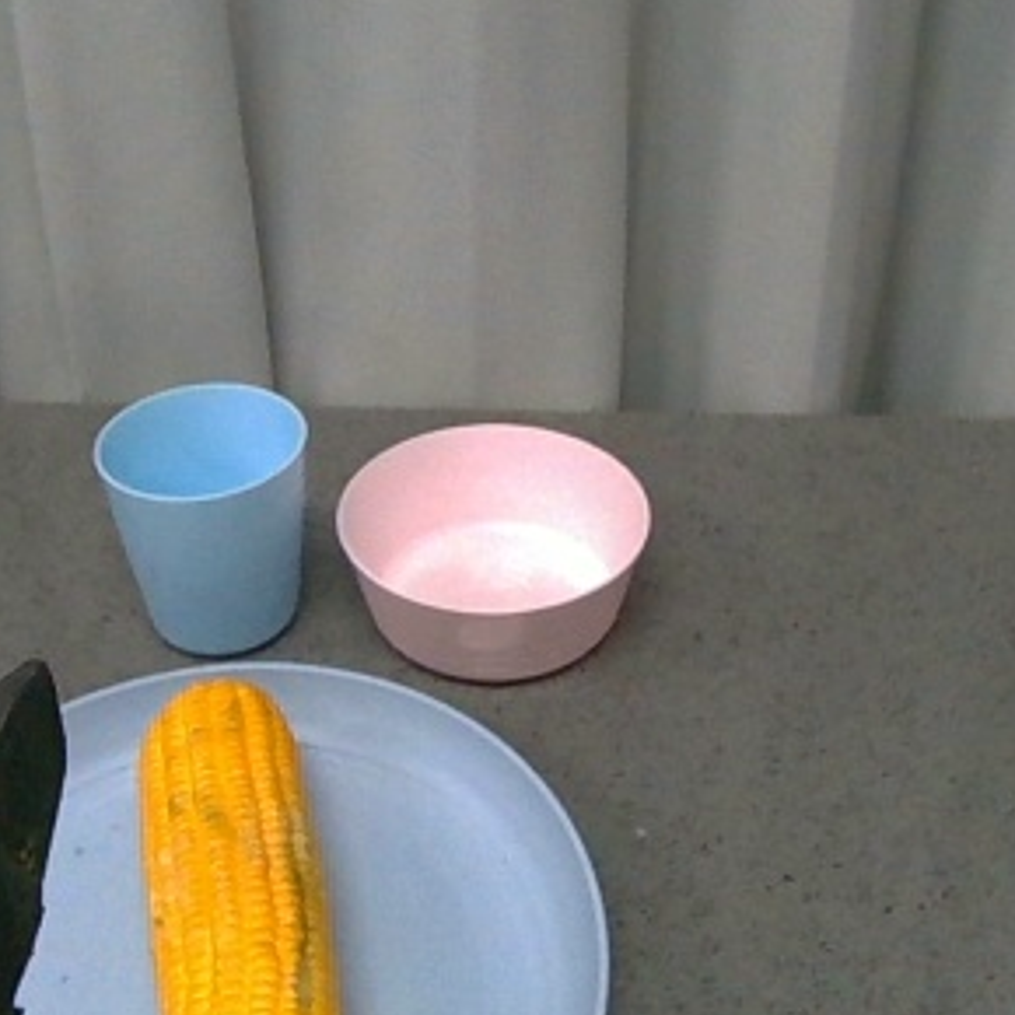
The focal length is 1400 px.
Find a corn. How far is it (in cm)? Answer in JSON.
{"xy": [232, 929], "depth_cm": 36.9}
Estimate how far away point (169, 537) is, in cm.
49.2
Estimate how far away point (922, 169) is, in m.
0.656
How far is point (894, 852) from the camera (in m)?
0.448
